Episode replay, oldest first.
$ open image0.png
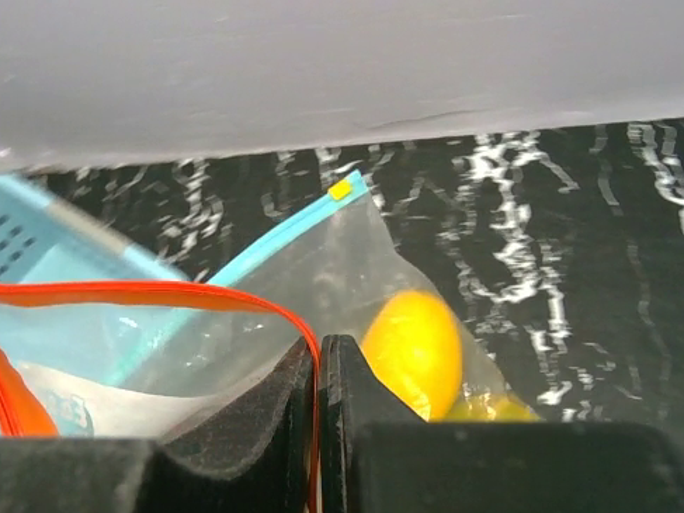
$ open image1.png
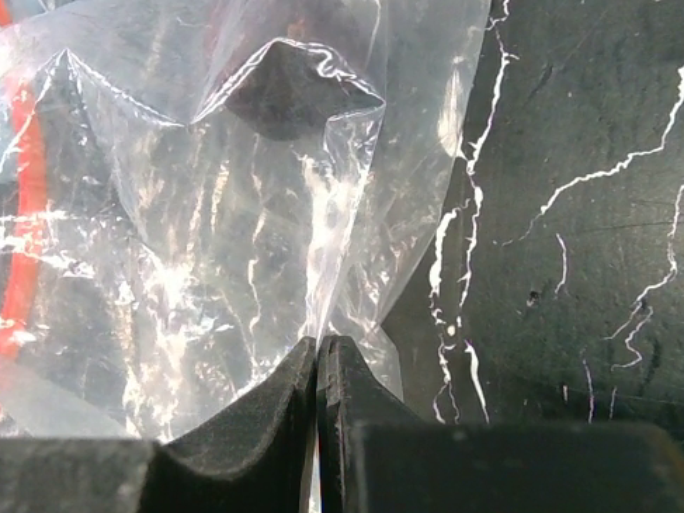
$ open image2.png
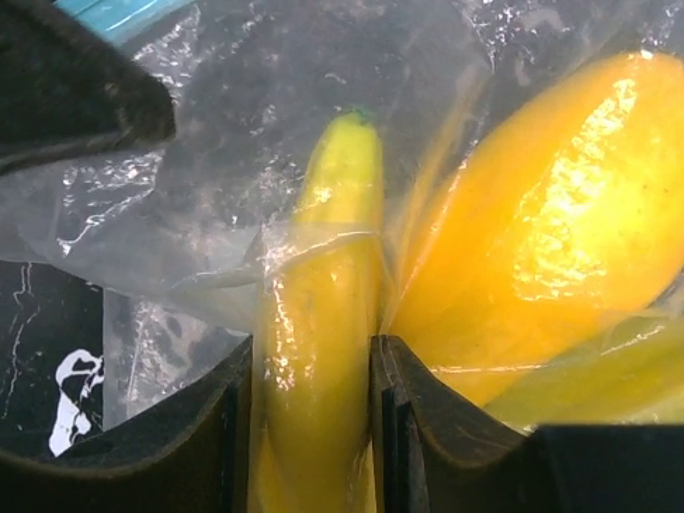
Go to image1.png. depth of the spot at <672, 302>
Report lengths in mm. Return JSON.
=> {"answer_mm": 128}
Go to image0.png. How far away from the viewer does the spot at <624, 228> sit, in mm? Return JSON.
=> {"answer_mm": 410}
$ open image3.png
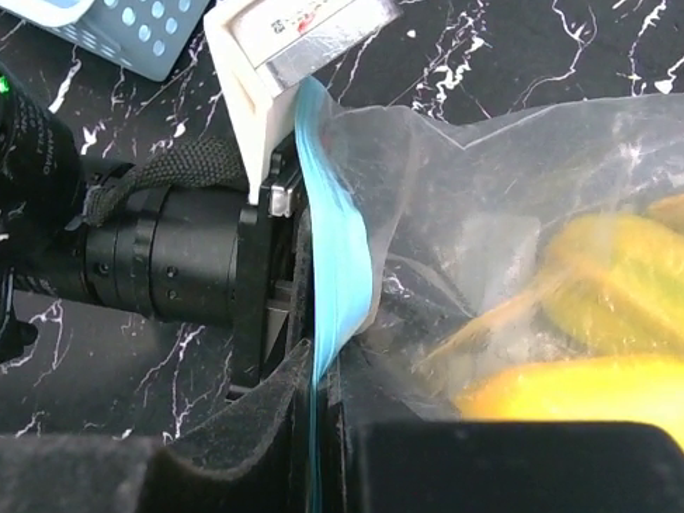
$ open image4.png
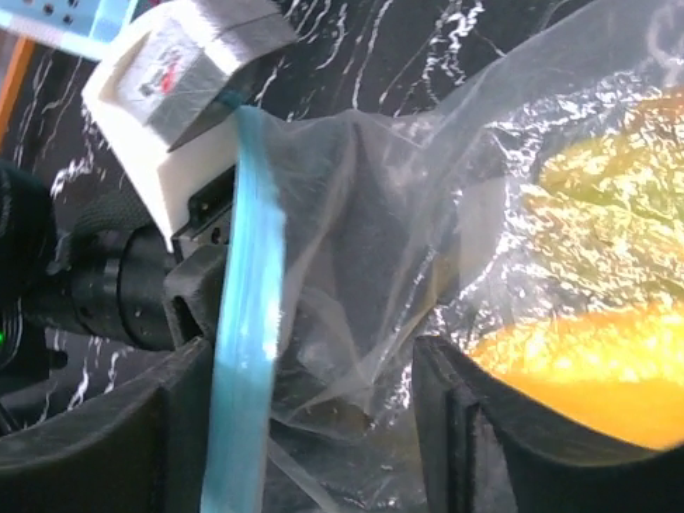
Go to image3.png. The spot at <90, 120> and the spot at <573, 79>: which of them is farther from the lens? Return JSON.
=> {"answer": "spot at <90, 120>"}
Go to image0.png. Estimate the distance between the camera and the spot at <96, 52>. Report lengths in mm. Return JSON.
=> {"answer_mm": 430}
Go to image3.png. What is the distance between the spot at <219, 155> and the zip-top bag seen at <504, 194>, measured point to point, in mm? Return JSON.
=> {"answer_mm": 155}
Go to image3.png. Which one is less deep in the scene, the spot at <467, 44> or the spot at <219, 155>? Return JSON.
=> {"answer": "spot at <219, 155>"}
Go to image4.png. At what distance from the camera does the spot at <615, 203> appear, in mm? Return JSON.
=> {"answer_mm": 223}
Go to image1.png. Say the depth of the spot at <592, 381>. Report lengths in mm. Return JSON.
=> {"answer_mm": 139}
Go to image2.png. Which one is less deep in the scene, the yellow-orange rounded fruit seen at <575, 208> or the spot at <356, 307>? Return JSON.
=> {"answer": "spot at <356, 307>"}
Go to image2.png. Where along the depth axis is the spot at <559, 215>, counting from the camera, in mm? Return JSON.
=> {"answer_mm": 162}
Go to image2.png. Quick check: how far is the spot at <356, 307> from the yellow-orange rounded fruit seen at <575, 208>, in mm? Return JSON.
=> {"answer_mm": 75}
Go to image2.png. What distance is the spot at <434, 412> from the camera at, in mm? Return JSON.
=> {"answer_mm": 84}
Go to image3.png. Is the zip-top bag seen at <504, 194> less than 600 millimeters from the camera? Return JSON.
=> {"answer": true}
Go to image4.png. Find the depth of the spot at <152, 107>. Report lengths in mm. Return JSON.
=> {"answer_mm": 153}
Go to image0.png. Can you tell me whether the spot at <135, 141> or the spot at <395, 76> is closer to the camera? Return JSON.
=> {"answer": "spot at <395, 76>"}
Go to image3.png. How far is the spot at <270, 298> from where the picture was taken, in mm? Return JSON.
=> {"answer_mm": 185}
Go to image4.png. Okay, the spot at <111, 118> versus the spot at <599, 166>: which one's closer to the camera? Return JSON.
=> {"answer": "spot at <111, 118>"}
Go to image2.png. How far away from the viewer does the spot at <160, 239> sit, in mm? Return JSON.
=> {"answer_mm": 217}
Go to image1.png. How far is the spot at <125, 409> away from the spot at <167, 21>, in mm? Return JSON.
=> {"answer_mm": 175}
